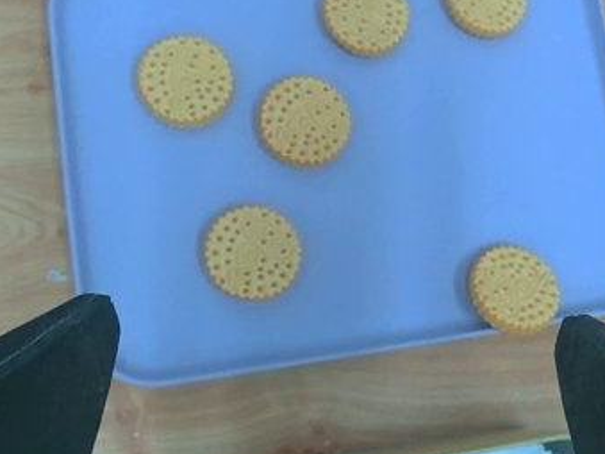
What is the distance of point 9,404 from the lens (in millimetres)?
105

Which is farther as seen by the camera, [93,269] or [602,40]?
[602,40]

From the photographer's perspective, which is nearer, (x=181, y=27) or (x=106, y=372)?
(x=106, y=372)

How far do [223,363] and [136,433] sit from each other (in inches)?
2.04

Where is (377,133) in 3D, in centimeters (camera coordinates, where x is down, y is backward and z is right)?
(-5.0, -41.2, 4.1)

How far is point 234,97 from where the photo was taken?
1.323 ft

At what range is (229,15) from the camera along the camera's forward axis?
1.352 feet

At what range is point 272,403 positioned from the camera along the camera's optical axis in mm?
381

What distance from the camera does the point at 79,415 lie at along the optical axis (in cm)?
13.3

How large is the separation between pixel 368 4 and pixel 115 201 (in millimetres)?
172

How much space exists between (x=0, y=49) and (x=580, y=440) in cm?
35.0

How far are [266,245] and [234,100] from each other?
0.079 meters

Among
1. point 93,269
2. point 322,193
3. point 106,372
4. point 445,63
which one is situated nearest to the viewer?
point 106,372

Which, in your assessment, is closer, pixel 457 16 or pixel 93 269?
pixel 93 269

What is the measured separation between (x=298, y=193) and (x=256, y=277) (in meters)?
0.051

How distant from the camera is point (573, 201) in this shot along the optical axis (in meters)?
0.425

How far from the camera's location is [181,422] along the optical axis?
1.220 ft

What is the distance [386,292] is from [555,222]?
10.6 centimetres

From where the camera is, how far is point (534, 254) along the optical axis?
413 millimetres

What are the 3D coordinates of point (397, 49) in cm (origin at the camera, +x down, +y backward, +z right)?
(-9.8, -42.4, 5.3)

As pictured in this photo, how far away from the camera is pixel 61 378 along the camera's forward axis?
12.3 centimetres

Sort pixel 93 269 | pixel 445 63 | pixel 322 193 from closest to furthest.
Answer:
pixel 93 269, pixel 322 193, pixel 445 63

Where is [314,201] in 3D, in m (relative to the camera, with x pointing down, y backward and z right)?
(-0.013, -0.399, 0.007)
